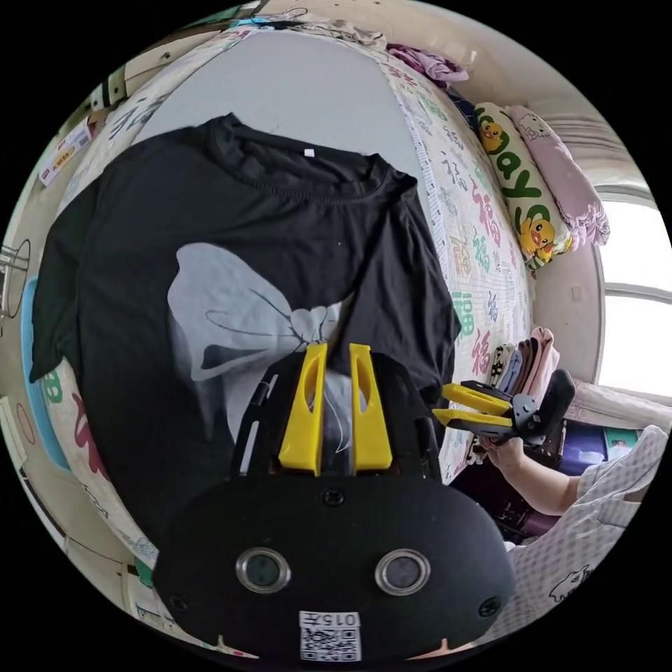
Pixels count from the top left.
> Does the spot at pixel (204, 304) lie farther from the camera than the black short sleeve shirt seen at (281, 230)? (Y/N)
N
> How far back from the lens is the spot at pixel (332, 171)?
18.4cm
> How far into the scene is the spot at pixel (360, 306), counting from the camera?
21.1cm
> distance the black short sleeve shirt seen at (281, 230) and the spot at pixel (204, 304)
9.9cm
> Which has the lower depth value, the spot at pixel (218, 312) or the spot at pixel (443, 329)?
the spot at pixel (218, 312)
